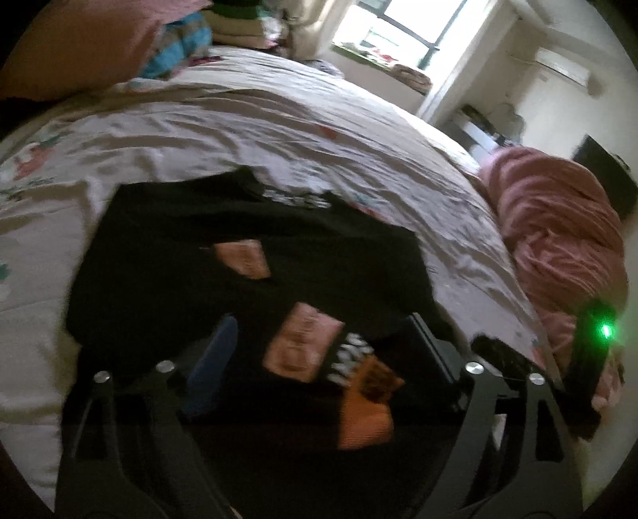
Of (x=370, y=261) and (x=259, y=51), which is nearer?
(x=370, y=261)

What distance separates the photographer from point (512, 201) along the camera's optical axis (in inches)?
24.12

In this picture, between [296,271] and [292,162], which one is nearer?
[296,271]

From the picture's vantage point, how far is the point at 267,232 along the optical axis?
263 mm

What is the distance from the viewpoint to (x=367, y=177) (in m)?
0.45

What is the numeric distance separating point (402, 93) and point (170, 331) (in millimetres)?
3055

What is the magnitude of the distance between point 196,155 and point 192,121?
0.11 meters

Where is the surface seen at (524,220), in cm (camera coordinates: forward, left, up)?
(54.3, -62.0, 10.3)

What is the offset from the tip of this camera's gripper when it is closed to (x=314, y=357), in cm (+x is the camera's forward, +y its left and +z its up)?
(5.6, 0.3, -4.8)

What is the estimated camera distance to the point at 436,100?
2148 millimetres

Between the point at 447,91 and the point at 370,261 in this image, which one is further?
the point at 447,91

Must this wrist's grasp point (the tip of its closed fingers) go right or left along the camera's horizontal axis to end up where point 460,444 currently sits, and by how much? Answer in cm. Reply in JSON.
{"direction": "right", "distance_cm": 3.6}

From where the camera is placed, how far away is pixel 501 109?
210.4 centimetres

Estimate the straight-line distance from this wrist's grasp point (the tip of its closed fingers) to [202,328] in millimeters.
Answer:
93

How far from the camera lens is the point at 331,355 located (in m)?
0.19

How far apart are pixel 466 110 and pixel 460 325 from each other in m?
3.18

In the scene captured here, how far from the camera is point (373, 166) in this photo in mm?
495

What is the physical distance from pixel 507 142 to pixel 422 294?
2.82 m

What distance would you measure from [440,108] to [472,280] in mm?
2738

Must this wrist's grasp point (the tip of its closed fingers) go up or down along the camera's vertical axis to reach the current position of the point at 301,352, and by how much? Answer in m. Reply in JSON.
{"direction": "down", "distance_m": 0.043}

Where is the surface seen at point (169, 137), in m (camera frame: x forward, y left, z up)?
(0.293, 0.227, 0.179)

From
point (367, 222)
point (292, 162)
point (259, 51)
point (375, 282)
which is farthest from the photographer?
point (259, 51)

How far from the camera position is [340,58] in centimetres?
196.1

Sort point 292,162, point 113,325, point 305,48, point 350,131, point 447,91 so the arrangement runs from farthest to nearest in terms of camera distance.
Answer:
point 447,91, point 305,48, point 350,131, point 292,162, point 113,325

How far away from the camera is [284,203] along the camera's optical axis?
299mm

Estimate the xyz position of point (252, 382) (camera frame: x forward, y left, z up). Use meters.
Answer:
(0.156, 0.048, -0.092)

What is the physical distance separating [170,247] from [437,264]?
1.262 ft
